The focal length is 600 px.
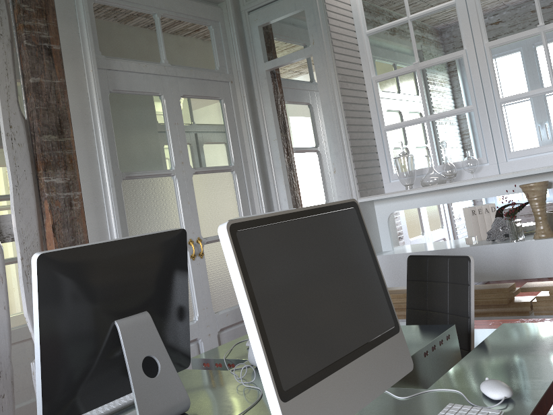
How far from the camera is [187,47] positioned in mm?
3582

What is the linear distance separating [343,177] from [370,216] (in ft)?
0.97

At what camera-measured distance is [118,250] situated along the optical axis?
1.58 meters

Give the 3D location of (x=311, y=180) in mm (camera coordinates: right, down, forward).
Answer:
(262, -205, 4445)

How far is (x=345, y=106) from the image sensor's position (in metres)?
3.57

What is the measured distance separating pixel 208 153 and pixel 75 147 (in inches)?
37.8

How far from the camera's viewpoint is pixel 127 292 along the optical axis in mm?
1592

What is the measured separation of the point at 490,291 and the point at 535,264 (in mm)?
285

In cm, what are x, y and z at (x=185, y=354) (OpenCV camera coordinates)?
(-27, 43, 180)

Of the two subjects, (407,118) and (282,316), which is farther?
(407,118)

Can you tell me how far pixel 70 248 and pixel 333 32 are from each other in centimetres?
257

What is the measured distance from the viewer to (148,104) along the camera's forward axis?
10.7 feet

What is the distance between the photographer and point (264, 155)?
3.94 meters

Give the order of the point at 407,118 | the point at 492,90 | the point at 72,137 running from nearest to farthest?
the point at 72,137 → the point at 492,90 → the point at 407,118

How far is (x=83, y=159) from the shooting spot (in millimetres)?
2834

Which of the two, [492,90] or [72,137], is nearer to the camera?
[72,137]

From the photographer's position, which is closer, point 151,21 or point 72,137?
point 72,137

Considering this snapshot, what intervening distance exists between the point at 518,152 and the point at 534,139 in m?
0.11

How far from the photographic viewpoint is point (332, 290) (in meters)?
1.26

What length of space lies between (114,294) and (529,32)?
2694mm

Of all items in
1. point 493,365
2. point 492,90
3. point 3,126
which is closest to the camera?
point 493,365

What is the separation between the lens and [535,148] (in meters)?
3.24

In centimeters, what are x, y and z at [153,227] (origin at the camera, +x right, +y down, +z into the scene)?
(-66, 10, 320)
